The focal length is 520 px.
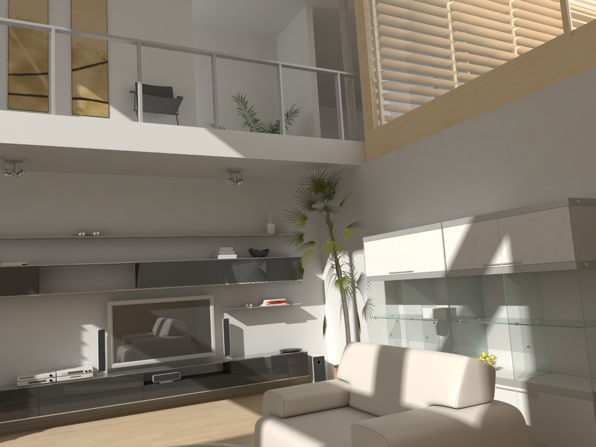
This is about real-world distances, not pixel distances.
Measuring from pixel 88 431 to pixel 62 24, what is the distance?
14.8ft

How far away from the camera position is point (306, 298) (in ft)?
22.8

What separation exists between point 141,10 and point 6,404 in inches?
186

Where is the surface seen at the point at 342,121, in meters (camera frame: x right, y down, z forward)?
(0.55, -1.25, 6.33)

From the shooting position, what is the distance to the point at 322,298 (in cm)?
707

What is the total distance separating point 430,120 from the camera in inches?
210

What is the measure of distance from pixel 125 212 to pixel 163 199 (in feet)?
1.55

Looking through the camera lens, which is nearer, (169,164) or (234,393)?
(169,164)

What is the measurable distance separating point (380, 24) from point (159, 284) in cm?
398

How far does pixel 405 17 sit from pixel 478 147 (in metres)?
1.96

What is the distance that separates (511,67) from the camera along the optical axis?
444 centimetres

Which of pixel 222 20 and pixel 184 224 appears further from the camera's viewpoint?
pixel 222 20

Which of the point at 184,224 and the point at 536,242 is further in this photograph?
the point at 184,224

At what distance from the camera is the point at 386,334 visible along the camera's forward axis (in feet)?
18.1

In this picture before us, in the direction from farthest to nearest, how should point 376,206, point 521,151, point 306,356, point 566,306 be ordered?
point 306,356 → point 376,206 → point 521,151 → point 566,306

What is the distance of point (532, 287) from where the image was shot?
402cm

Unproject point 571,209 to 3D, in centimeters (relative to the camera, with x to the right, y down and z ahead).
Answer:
(181, -9, 341)

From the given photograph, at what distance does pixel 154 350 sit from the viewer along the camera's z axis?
5897mm

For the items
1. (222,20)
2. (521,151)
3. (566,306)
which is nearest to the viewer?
(566,306)

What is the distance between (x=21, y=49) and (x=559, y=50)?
545 cm

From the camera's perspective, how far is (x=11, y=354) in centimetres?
533

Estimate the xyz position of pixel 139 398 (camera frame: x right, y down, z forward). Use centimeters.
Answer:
(-170, 189, 556)

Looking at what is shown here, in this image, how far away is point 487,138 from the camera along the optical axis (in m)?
4.54
